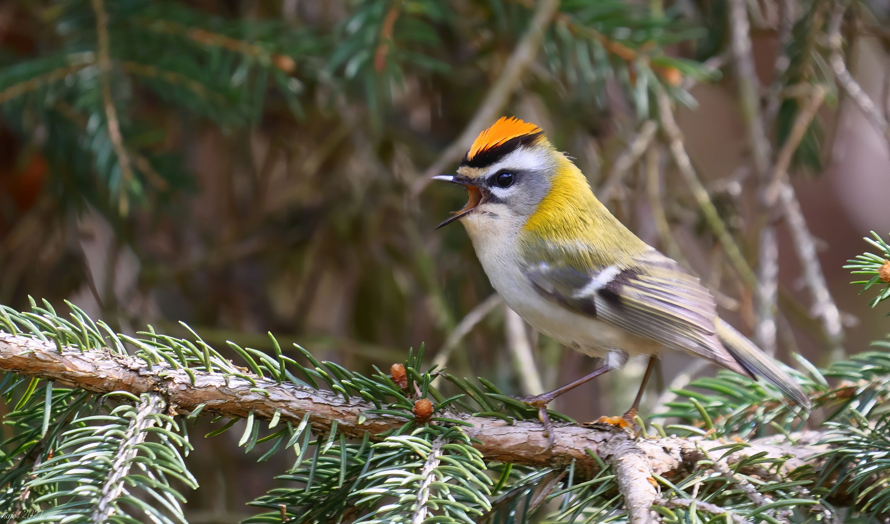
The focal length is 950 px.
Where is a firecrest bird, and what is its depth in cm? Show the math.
Pixel: (586, 267)
Opposite edges: (463, 163), (804, 406)
Apparent size = √((804 − 463)² + (406 − 163)²) = 419 px
True size ≈ 8.6 cm
Depth = focal length × true size / apparent size = 950 × 8.6 / 419 = 19.5 cm
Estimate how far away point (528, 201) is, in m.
0.208
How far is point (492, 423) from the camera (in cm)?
15.1
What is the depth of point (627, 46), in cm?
21.6
